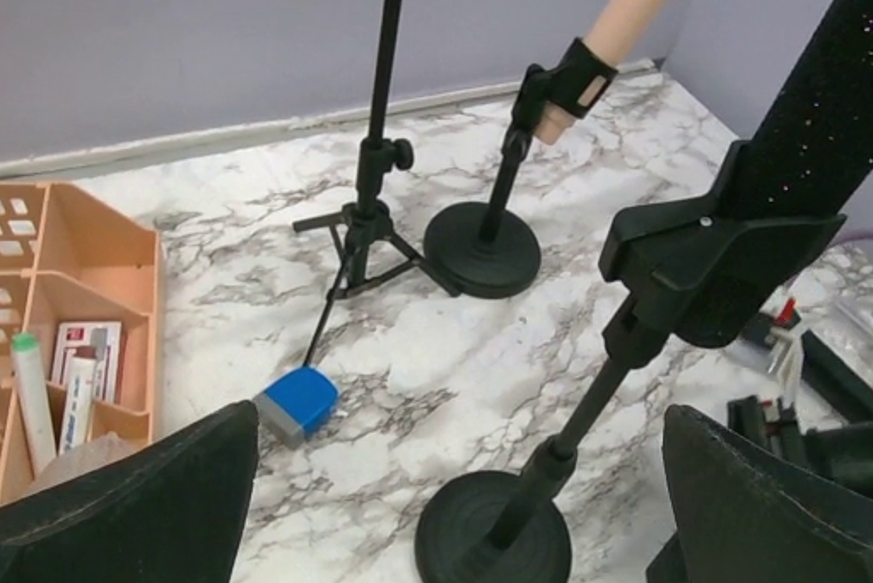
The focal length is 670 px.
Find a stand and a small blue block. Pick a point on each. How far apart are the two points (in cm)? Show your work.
Stand: at (479, 241), depth ≈ 61.9 cm
Small blue block: at (298, 402), depth ≈ 47.5 cm
Gap in the image plane ≈ 18.4 cm
Depth gap = 61.9 - 47.5 = 14.4 cm
Total distance = √(gap in the image plane² + depth gap²) = √(18.4² + 14.4²) = 23.4 cm
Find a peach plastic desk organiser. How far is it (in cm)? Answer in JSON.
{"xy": [53, 270], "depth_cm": 44.7}
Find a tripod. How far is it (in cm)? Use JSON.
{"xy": [366, 219], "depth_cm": 49.4}
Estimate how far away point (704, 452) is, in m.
0.120
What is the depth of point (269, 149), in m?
0.657
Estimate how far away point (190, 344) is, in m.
0.507
